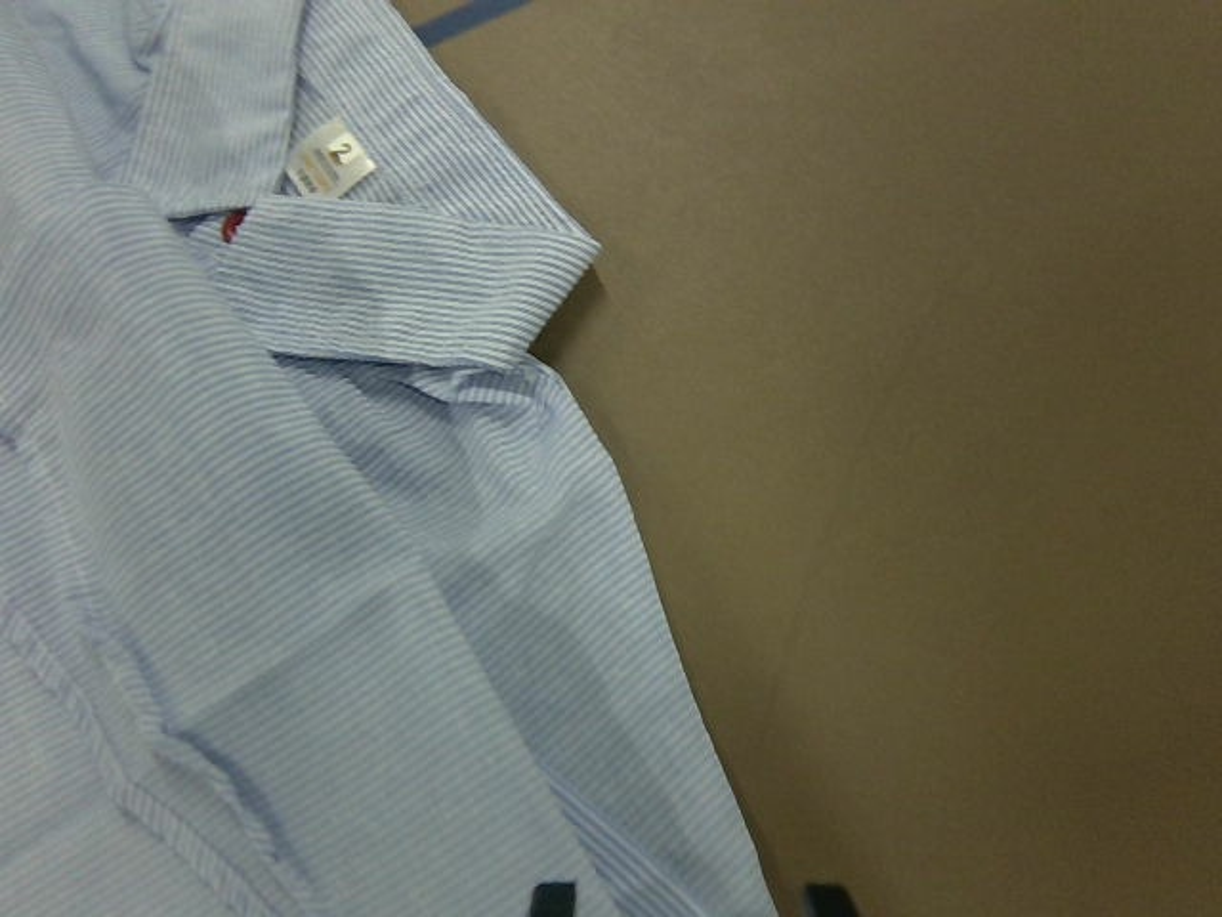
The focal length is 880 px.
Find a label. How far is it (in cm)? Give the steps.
Pixel: (329, 161)
Edge pixels: (296, 187), (357, 141)
Size in the image = sqrt((357 - 296)**2 + (187 - 141)**2) = 76 px
Real size ~ 2.4 cm
Depth = focal length * real size / size in the image = 880 * 2.4 / 76 = 27.8 cm
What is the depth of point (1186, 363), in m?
0.24
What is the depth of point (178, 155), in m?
0.28
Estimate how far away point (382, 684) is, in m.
0.20
